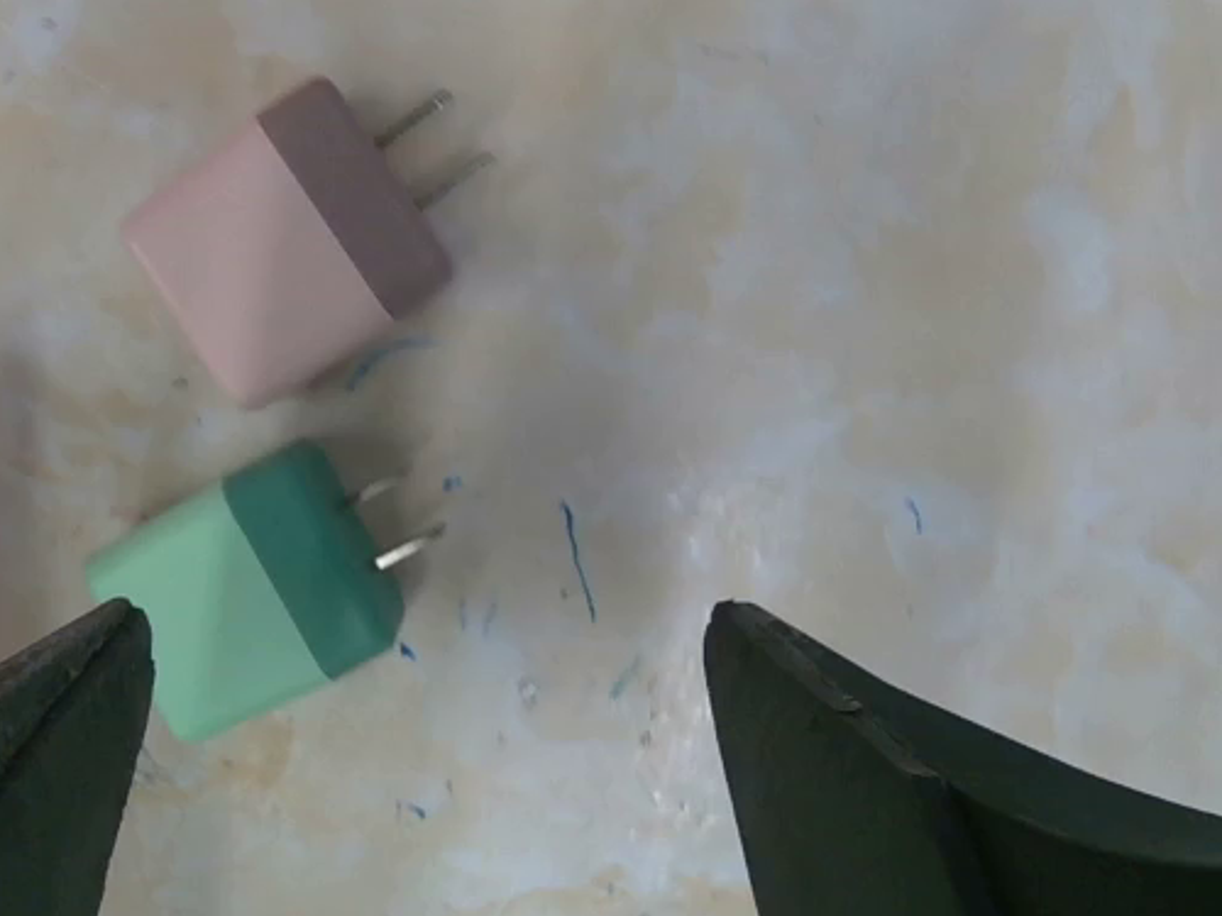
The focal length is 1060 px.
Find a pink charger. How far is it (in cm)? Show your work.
Pixel: (284, 245)
Endpoints: (253, 119), (389, 323)
Size in pixels = √((389 - 253)² + (323 - 119)²) = 245 px
True size ≈ 4.0 cm
Depth = focal length · true size / size in pixels = 1060 · 4.0 / 245 = 17.3 cm
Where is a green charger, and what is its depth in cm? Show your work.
Pixel: (257, 577)
Endpoints: (221, 482), (332, 681)
Size in pixels = √((332 - 221)² + (681 - 482)²) = 228 px
True size ≈ 4.0 cm
Depth = focal length · true size / size in pixels = 1060 · 4.0 / 228 = 18.6 cm
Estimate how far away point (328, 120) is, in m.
0.173
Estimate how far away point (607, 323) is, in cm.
20.3
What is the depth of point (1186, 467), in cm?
20.3
